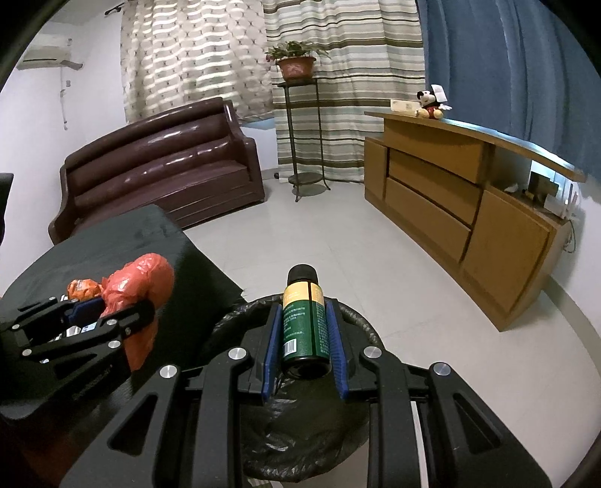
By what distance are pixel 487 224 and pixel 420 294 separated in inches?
16.53

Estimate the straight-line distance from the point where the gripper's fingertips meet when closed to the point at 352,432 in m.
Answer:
0.145

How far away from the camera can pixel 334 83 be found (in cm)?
153.2

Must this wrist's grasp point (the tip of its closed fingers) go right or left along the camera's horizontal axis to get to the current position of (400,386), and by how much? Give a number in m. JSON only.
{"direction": "right", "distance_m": 0.029}

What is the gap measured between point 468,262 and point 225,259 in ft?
4.079

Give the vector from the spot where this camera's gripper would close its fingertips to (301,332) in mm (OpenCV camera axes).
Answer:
(-2, -1, -31)

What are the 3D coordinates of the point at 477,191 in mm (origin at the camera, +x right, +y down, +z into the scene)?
(654, -232, 661)

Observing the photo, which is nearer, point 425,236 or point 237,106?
point 425,236

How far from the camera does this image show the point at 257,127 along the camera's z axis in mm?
2015

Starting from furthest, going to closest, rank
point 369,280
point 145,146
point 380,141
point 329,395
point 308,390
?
point 145,146 > point 380,141 > point 369,280 > point 308,390 > point 329,395

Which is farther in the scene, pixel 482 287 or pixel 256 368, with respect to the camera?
pixel 482 287

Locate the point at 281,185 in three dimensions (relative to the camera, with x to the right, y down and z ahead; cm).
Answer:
(-21.7, -64.6, 212.6)

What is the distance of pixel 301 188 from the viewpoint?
1.898 meters

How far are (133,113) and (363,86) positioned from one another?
2.183 m

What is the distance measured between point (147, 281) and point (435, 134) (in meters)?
1.033

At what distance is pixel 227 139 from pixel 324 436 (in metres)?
2.205

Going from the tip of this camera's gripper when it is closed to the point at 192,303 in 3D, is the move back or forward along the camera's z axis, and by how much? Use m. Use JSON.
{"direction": "forward", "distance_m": 0.119}

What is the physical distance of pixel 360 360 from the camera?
75mm

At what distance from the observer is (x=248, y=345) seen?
8.5 cm

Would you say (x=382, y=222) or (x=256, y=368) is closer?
(x=256, y=368)

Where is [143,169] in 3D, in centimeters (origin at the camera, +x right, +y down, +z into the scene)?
(-143.7, -75.4, 159.8)

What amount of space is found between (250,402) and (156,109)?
258.3cm

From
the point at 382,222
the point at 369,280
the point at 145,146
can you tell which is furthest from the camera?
the point at 145,146

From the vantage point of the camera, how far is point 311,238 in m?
1.350

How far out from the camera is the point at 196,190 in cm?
151.4

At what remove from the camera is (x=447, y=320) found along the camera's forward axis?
2.527ft

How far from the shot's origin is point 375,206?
1577 mm
